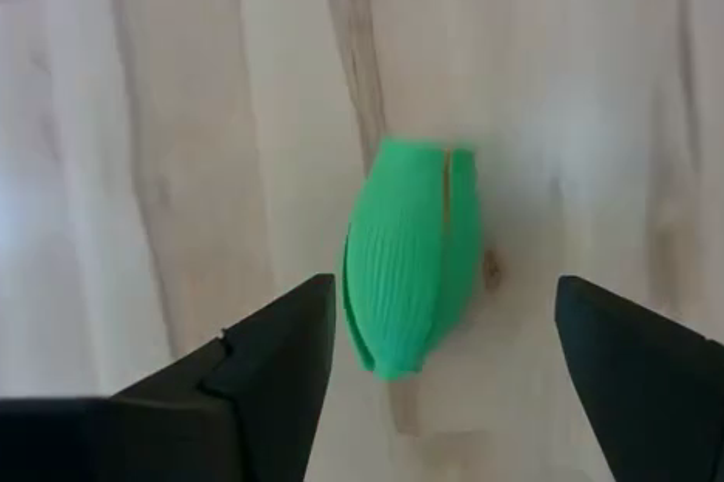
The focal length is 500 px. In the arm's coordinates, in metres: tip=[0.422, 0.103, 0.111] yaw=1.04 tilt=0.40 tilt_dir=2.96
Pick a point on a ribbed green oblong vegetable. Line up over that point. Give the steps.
Ribbed green oblong vegetable: at (413, 241)
Spot straight below the gripper: (460, 263)
Gap right in the image ≈ -0.017 m
Gap up in the image ≈ 0.010 m
Image right, in the arm's axes = (cos(yaw), sin(yaw)) = (cos(1.04), sin(1.04)) = (0.506, 0.862)
Image up, in the arm's axes = (-sin(yaw), cos(yaw)) = (-0.862, 0.506)
Move = gap right · image right + gap up · image up = -0.017 · (0.506, 0.862) + 0.010 · (-0.862, 0.506) = (-0.017, -0.010) m
Goal = tip + move = (0.422, 0.103) + (-0.017, -0.010) = (0.405, 0.093) m
Length of the move = √((-0.017)² + (-0.010)²) = 0.01972 m
Lined up before moving (within 0.02 m)? 0.01972 < 0.02, so yes
